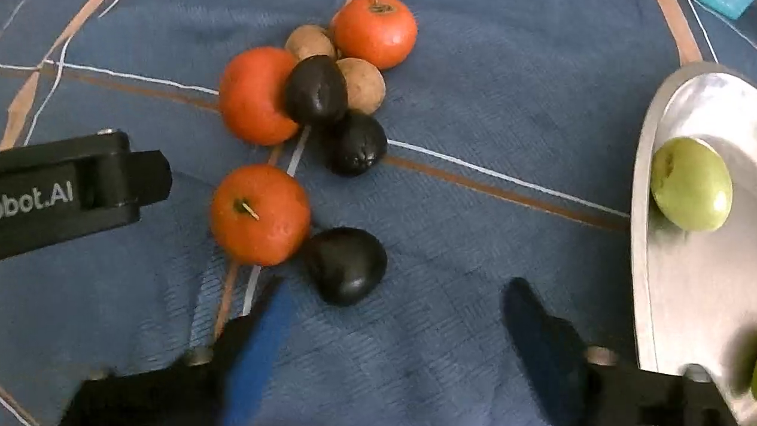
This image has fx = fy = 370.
Hey, how wide's the small dark fruit seen at [344, 261]? No need to be exact.
about 3 cm
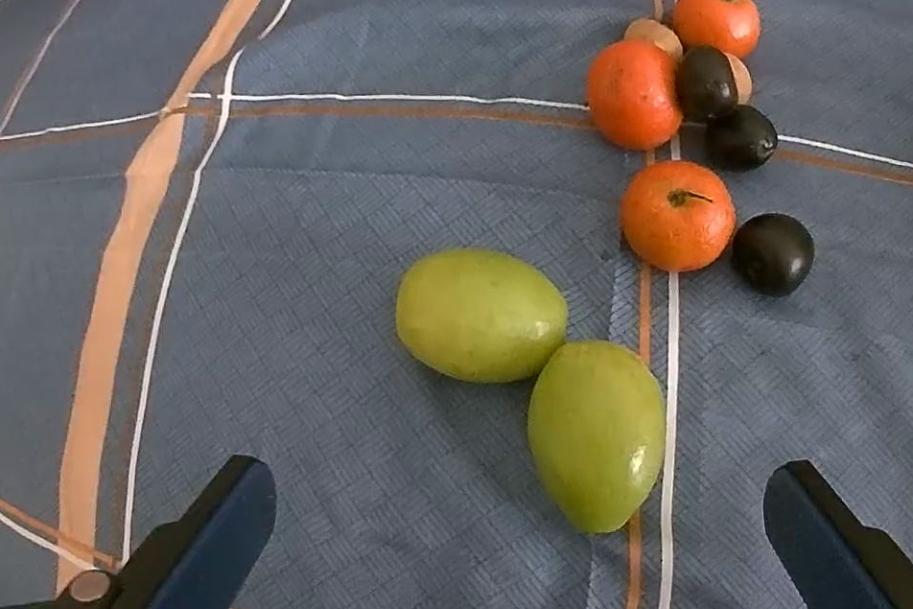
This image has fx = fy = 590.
Hey, how wide's the orange seen at [677, 207]? No need to be exact.
about 4 cm
